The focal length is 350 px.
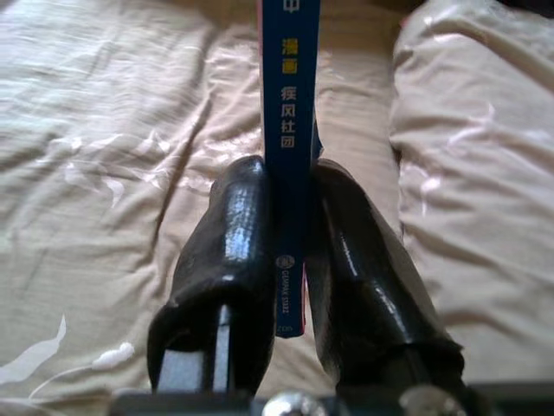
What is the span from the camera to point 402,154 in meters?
0.424

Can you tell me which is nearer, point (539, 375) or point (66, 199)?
point (539, 375)

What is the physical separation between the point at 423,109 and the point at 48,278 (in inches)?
16.76

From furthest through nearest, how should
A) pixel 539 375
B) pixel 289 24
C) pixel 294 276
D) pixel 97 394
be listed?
1. pixel 97 394
2. pixel 539 375
3. pixel 294 276
4. pixel 289 24

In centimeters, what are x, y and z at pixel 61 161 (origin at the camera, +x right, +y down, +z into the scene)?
(-22.3, -4.4, 36.6)

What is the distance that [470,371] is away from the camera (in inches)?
9.79

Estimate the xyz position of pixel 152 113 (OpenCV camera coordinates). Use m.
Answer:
(-0.146, -0.109, 0.420)

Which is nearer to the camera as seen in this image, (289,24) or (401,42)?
(289,24)

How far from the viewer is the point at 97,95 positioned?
1.382 feet

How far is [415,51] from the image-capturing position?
470 mm

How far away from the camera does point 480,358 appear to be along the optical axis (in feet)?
0.815

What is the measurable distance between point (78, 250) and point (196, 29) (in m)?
0.363

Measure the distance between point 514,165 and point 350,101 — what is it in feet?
0.773

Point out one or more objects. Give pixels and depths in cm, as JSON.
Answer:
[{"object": "blue-spined book", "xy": [291, 130], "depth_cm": 7.3}]

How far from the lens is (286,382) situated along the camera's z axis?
11.55 inches

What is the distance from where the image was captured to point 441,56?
0.431m

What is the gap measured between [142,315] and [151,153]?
0.580ft

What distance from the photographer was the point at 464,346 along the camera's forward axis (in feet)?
0.848
